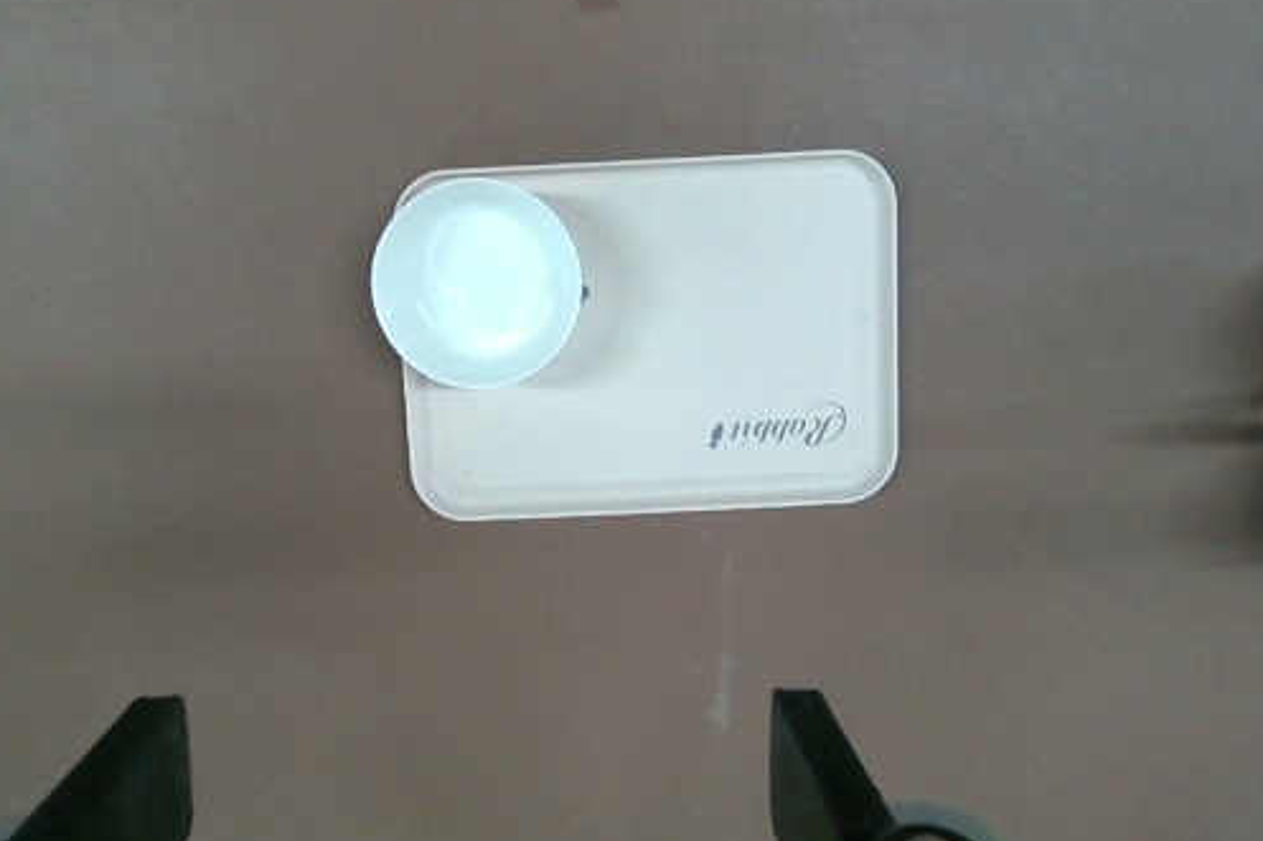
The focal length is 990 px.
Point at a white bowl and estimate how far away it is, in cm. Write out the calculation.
Pixel: (479, 280)
Endpoints: (372, 283), (580, 283)
Size in the image = 580 − 372 = 208 px
True size ≈ 12.1 cm
Distance from the camera = focal length × true size ÷ size in the image = 990 × 12.1 ÷ 208 = 57.6 cm
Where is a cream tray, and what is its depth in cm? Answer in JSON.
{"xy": [794, 265], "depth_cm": 60.8}
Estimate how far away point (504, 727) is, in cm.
65.2
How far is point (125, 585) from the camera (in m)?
0.643
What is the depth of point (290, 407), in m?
0.625
